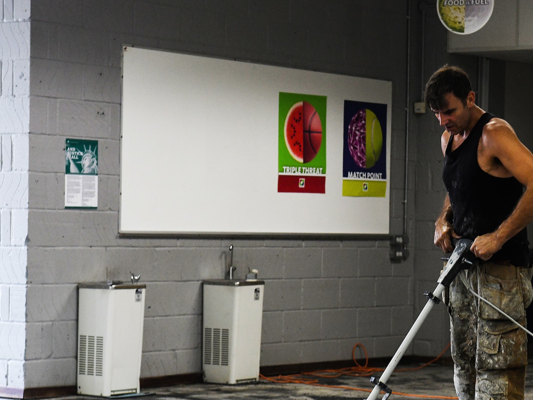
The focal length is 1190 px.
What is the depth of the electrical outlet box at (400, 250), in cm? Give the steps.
Opposite edges: (399, 234), (399, 262)
Actual size ≈ 24.3 cm
Apparent size = 262 - 234 = 28 px
Distance from the camera = focal length * actual size / apparent size = 1190 * 24.3 / 28 = 1032.8 cm
